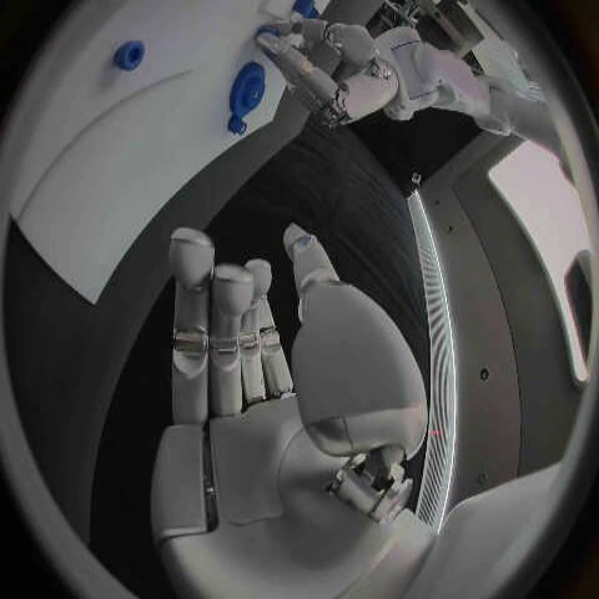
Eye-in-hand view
1. Can you tell if the point at 328,221 is more than 200 centimetres away from the camera?
A. Yes B. No
B
2. Can you tell if the point at 401,295 is more than 60 centimetres away from the camera?
A. Yes B. No
A
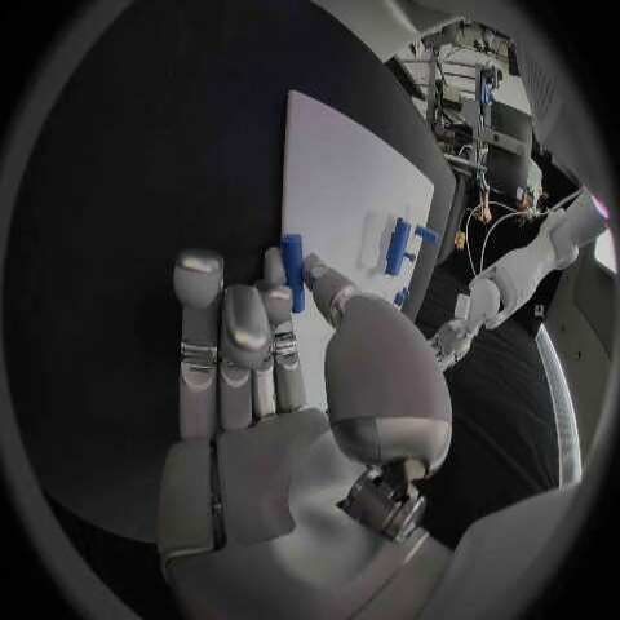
3. Can you tell if the peg located at 293,268 is more than 6 centimetres away from the camera?
A. Yes B. No
A
4. Can you tell if the point at 359,163 is more than 9.1 centimetres away from the camera?
A. Yes B. No
A
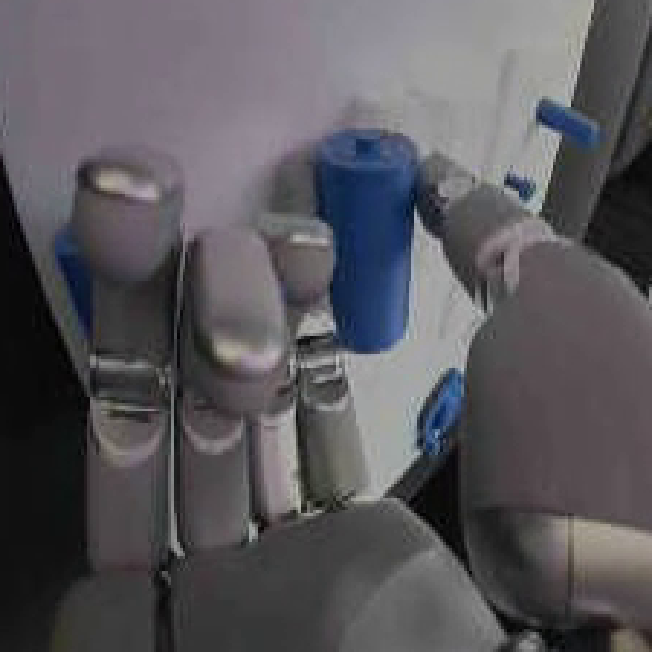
5. Can you tell if the blue cylinder located at 369,239 is more than 7 centimetres away from the camera?
A. No B. Yes
B
6. Can you tell if the point at 386,372 is more than 40 centimetres away from the camera?
A. Yes B. No
B
